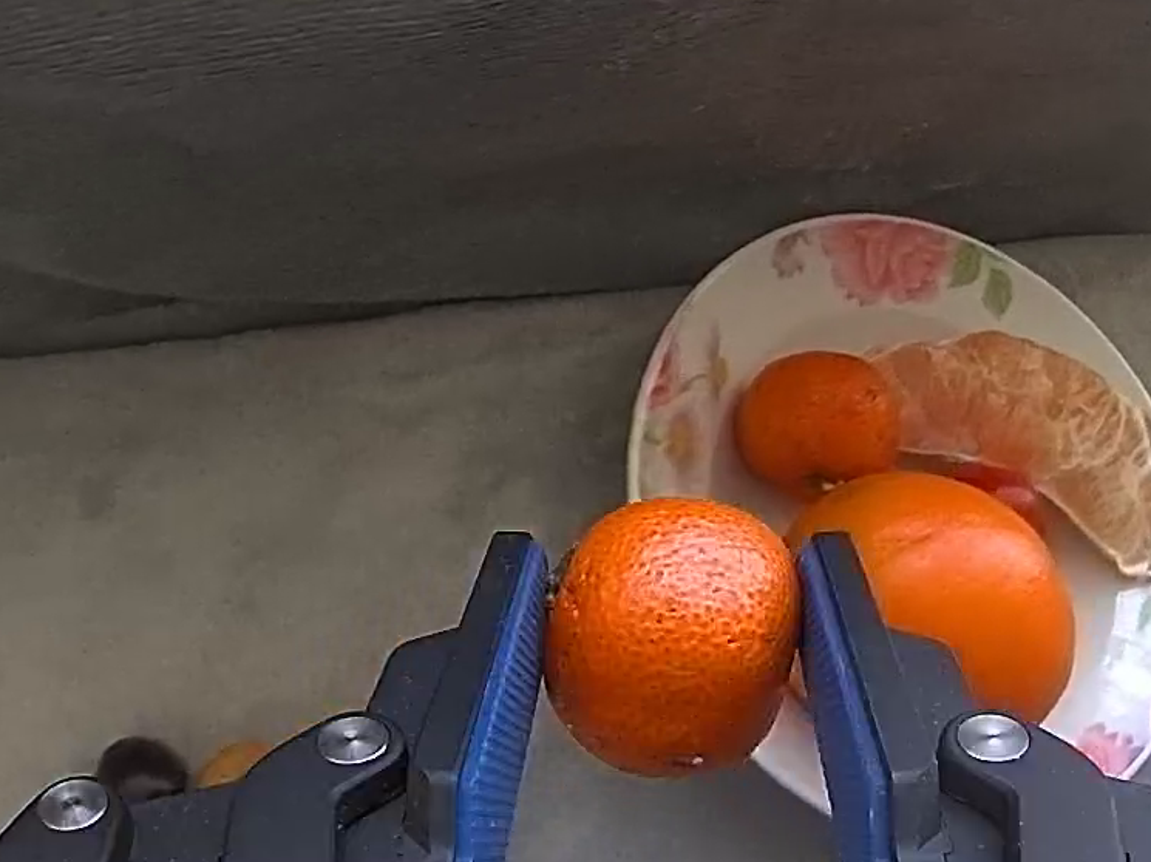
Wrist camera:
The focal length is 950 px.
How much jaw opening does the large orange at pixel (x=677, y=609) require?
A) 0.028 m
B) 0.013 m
A

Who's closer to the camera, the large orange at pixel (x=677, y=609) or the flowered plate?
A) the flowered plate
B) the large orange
B

